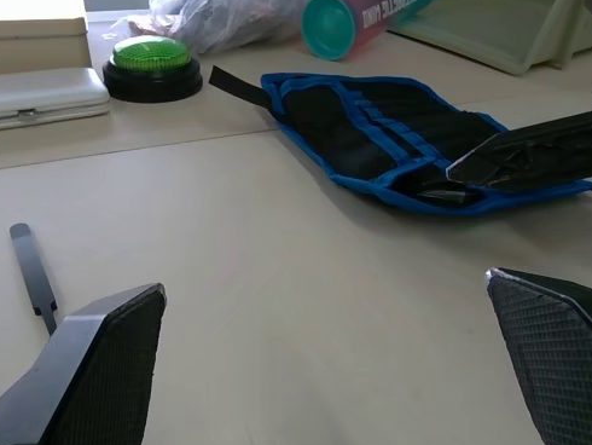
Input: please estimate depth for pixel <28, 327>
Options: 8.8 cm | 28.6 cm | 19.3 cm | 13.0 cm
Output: 19.3 cm
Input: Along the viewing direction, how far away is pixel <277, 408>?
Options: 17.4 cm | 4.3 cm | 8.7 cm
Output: 17.4 cm
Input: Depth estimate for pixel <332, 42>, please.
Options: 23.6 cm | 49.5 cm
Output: 49.5 cm
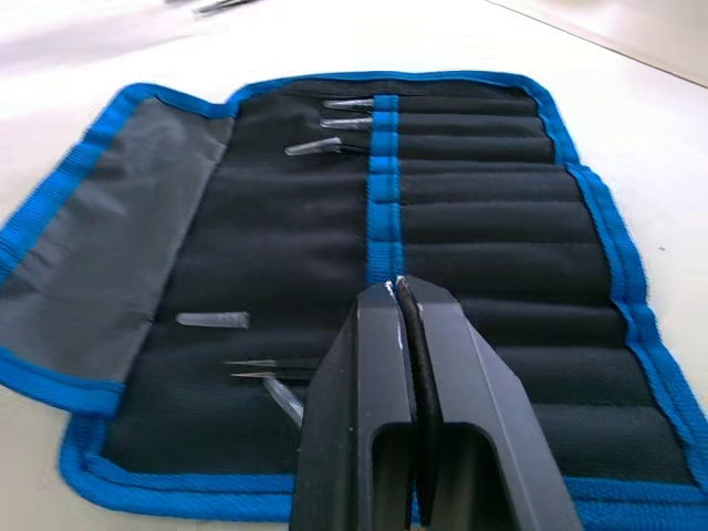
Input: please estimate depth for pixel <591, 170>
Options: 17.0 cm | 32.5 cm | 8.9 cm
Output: 17.0 cm
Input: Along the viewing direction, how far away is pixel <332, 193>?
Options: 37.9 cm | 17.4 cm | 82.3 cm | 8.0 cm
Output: 17.4 cm
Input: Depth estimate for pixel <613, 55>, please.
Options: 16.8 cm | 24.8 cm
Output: 24.8 cm
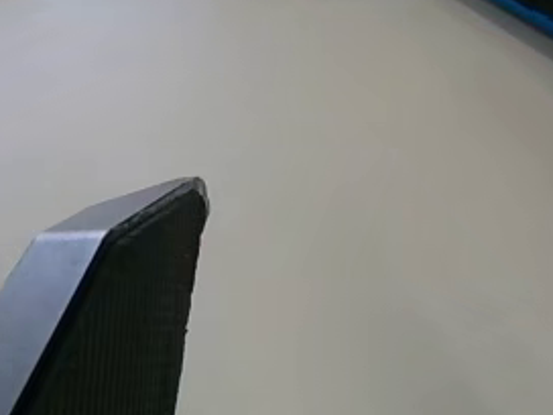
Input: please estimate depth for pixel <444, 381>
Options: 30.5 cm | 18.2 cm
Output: 18.2 cm
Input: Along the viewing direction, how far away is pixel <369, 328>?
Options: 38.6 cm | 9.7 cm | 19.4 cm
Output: 19.4 cm
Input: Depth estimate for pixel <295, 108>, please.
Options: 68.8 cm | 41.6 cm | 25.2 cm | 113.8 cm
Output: 25.2 cm
